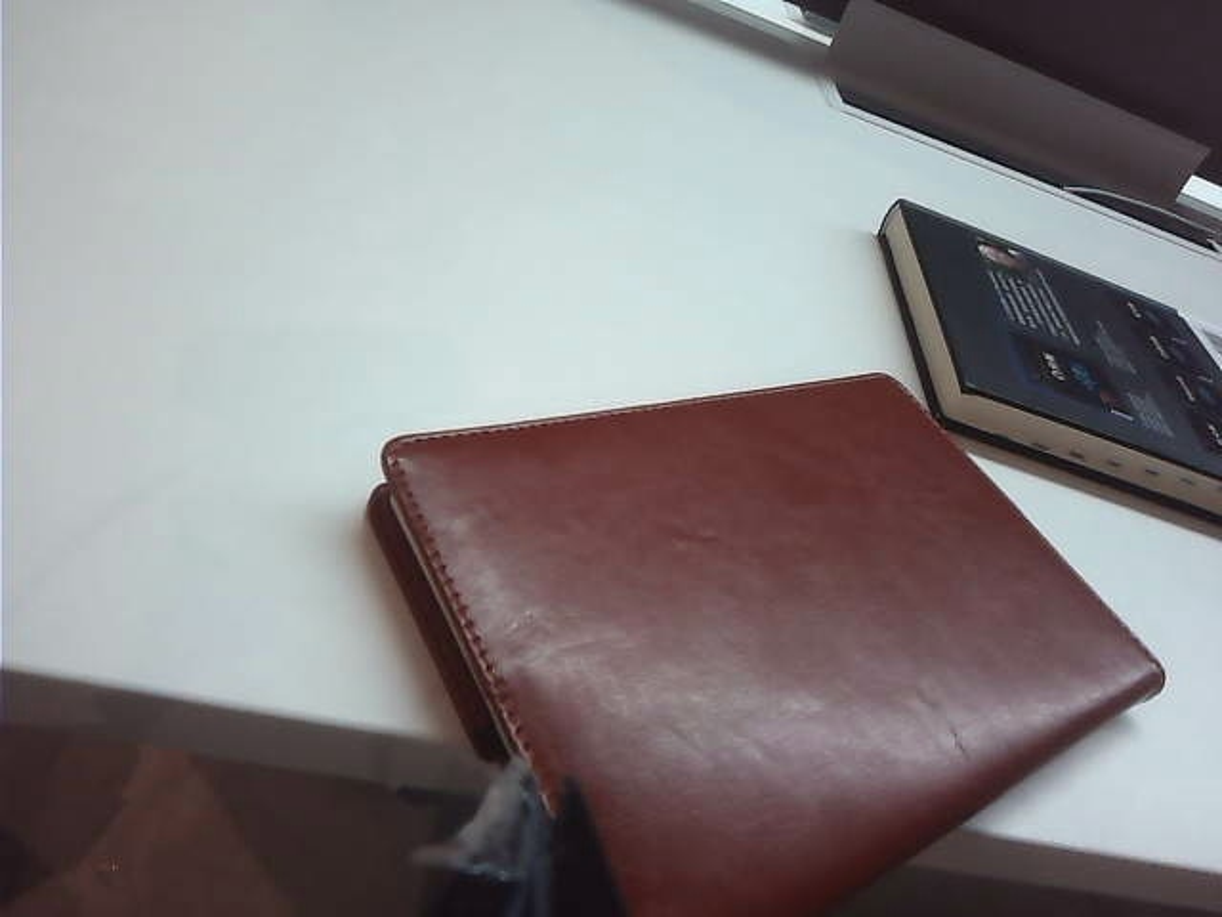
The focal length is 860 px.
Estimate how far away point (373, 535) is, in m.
0.238
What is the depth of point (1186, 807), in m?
0.276
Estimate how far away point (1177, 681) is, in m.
0.320
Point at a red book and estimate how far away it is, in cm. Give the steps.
Pixel: (764, 631)
Edges: (620, 410), (916, 853)
Apparent span = √((916 - 620)² + (853 - 410)²) = 533 px
True span ≈ 14.8 cm
Distance from the camera = focal length × true span / apparent span = 860 × 14.8 / 533 = 23.9 cm
